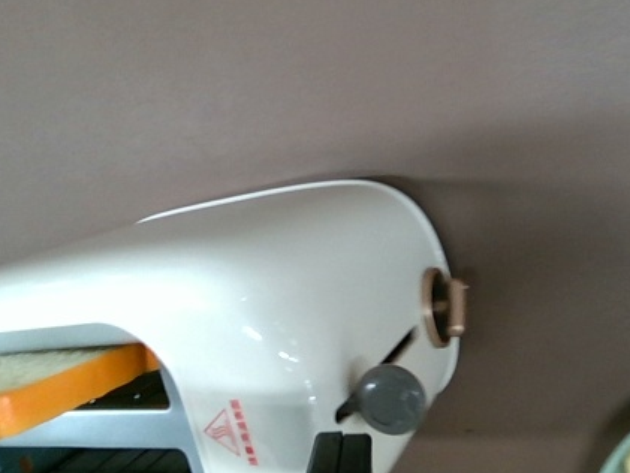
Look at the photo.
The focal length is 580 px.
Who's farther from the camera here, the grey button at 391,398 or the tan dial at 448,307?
The tan dial, I'd say.
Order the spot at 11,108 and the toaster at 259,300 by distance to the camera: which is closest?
Closer: the toaster at 259,300
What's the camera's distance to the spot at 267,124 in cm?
About 34.6 centimetres.
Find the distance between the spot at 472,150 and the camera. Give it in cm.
Approximately 29.4 centimetres.
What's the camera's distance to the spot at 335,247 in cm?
About 22.8 centimetres.
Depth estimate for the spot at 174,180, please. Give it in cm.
Approximately 38.6 centimetres.
